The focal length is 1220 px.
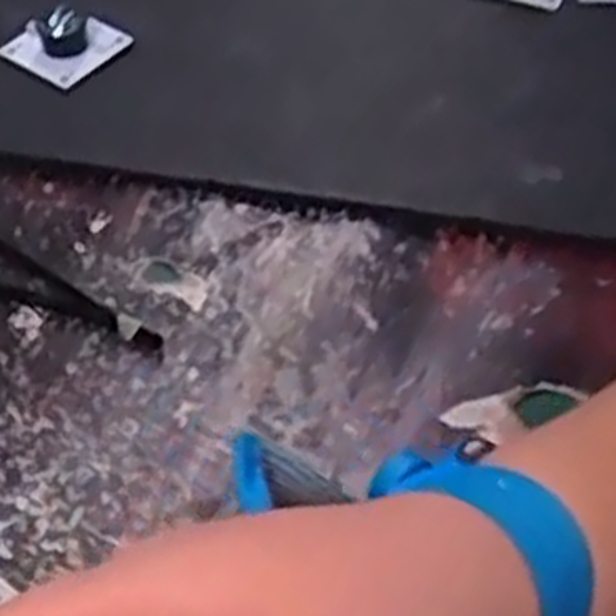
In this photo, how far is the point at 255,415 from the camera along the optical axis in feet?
1.32

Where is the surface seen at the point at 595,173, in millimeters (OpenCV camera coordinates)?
(119, -56, 520)

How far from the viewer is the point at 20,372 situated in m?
0.41

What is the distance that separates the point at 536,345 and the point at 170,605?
23.5 centimetres

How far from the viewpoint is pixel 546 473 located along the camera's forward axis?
32.0cm

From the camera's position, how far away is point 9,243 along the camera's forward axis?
1.481ft

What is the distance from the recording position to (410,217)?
0.46 meters

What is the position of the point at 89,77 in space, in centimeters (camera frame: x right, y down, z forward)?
(-9.3, -9.8, 51.1)

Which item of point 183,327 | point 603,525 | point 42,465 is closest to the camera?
point 603,525

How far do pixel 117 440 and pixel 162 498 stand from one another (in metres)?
0.03

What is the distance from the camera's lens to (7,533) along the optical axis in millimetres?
373

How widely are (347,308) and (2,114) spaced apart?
0.17 metres

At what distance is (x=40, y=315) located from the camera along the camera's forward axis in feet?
1.41

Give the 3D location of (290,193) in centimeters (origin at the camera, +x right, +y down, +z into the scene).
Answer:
(-0.7, -4.4, 46.6)

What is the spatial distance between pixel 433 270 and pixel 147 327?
10.6 centimetres

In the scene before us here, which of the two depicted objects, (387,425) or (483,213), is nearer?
(387,425)

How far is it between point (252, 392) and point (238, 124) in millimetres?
132

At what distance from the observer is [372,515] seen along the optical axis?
0.25 meters

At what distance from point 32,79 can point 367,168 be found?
0.15 m

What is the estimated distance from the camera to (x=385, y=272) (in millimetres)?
446

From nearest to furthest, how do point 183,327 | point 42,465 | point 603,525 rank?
point 603,525
point 42,465
point 183,327

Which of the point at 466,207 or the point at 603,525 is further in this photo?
the point at 466,207
